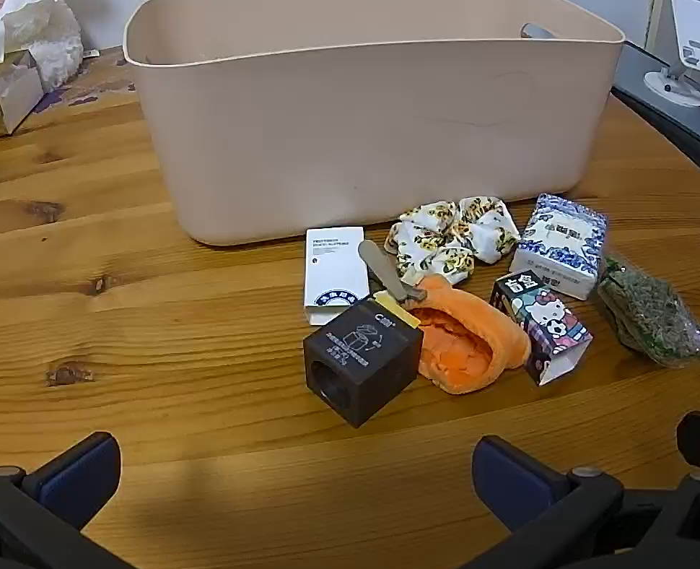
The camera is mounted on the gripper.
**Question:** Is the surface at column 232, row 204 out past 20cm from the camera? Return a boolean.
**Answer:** true

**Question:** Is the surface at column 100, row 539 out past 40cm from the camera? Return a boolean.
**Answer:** false

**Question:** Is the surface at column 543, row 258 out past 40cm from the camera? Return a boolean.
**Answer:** false

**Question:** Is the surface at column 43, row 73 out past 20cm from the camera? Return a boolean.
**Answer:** true

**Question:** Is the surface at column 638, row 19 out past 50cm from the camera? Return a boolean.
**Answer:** true

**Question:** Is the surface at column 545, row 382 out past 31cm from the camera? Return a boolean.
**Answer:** false

